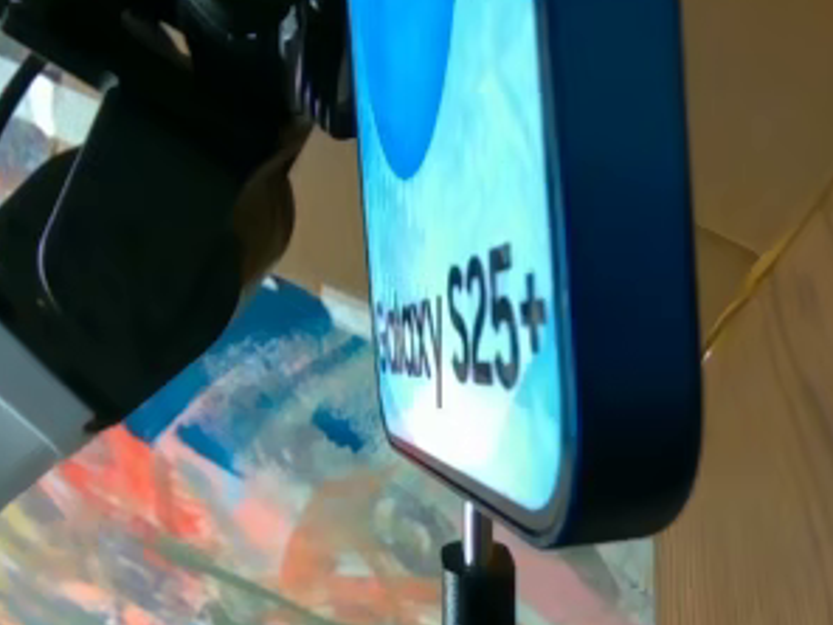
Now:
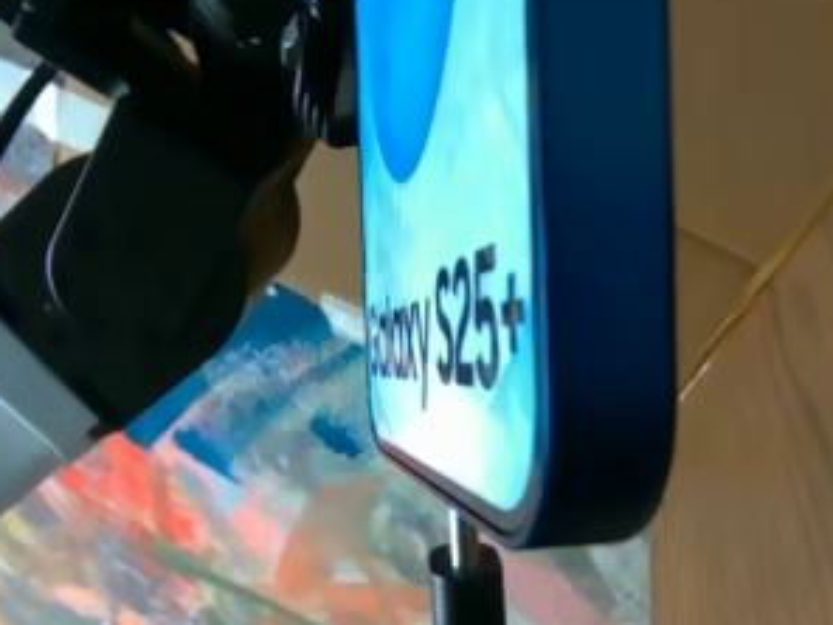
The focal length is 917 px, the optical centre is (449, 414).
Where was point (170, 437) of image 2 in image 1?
[172, 432]
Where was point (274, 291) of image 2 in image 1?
[273, 284]
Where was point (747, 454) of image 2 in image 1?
[749, 441]
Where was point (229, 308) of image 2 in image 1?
[224, 300]
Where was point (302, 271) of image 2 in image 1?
[300, 264]
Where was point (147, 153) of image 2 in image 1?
[138, 145]
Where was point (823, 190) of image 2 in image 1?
[823, 175]
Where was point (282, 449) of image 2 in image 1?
[285, 442]
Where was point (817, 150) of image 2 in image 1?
[817, 135]
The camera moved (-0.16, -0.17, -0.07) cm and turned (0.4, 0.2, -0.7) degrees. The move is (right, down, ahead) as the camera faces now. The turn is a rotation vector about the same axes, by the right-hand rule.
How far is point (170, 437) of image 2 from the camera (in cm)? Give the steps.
Same point in image 1: (172, 432)
Lens distortion: small
Without the rotation = (172, 432) rotated by (-0.4, -0.2, 0.7) degrees = (168, 435)
Parallax in x = 168 - 170 = -2 px, too small to triangulate
Depth by eye ~ 98.9 cm
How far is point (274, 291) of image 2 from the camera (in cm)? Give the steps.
Same point in image 1: (273, 284)
Lens distortion: small
Without the rotation = (273, 284) rotated by (-0.4, -0.2, 0.7) degrees = (271, 288)
Parallax in x = 271 - 274 = -3 px, too small to triangulate
Depth by eye ~ 86.1 cm
